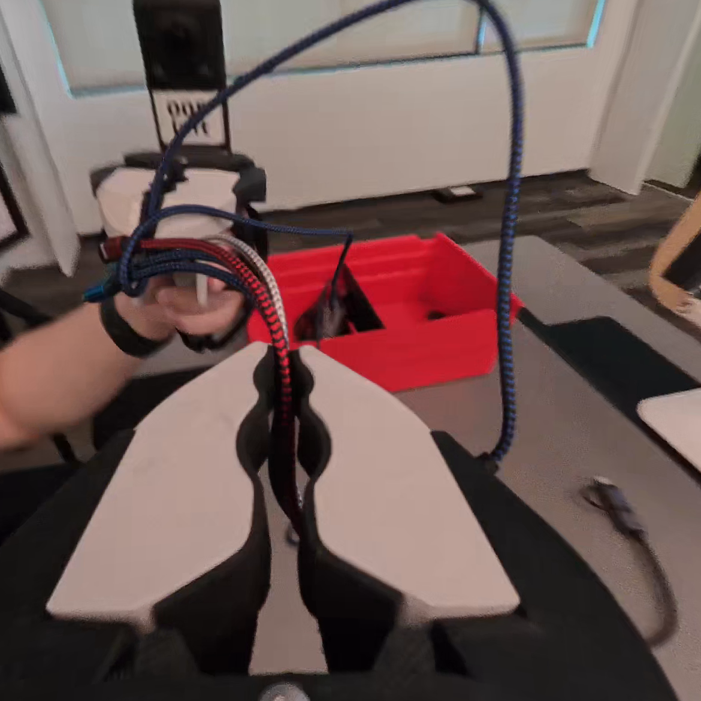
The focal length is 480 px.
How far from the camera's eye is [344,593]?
0.221ft

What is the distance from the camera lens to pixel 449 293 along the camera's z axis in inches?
27.56

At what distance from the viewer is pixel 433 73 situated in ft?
9.58

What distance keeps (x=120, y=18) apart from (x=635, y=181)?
10.020 feet

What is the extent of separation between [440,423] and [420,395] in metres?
0.05

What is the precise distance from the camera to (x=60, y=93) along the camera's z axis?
2.34 meters

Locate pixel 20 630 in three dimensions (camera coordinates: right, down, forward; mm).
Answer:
(-42, 36, 55)

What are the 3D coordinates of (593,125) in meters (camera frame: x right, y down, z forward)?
(1.517, -1.424, 3.425)

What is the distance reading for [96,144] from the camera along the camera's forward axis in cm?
250.9

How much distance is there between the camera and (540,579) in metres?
0.07

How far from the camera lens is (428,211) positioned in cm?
309.9

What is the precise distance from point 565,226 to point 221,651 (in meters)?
2.99

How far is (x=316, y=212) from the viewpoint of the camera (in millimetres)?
3107

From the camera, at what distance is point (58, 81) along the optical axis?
7.595ft

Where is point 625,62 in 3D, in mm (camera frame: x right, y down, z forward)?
(1595, -1696, 3222)

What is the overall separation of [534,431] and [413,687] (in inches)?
20.87
